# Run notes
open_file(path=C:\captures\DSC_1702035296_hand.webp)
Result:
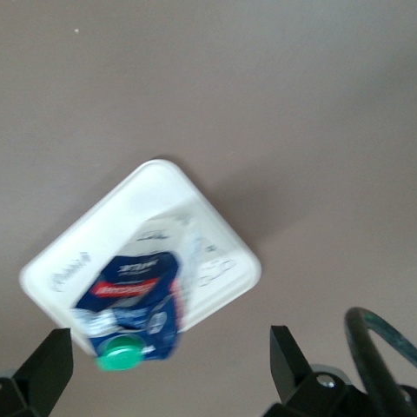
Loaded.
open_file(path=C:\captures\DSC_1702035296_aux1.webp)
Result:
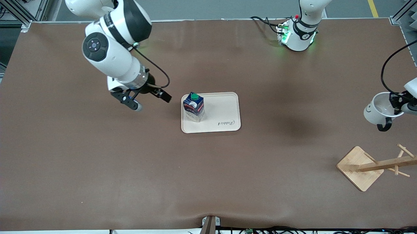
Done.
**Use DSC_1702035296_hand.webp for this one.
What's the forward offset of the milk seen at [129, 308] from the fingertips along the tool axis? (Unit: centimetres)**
9.6 cm

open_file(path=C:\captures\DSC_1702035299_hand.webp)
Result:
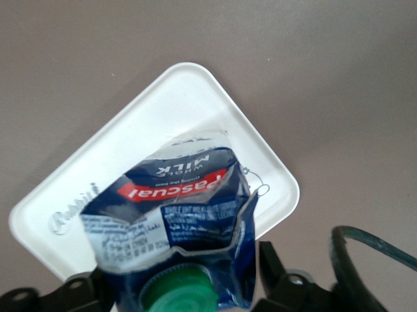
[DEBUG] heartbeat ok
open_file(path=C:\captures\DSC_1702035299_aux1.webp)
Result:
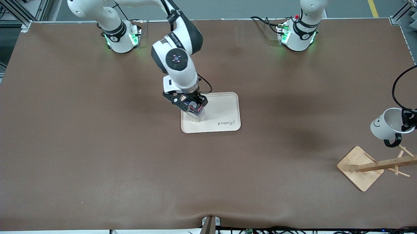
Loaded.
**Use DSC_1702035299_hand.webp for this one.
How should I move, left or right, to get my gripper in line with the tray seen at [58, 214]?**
left

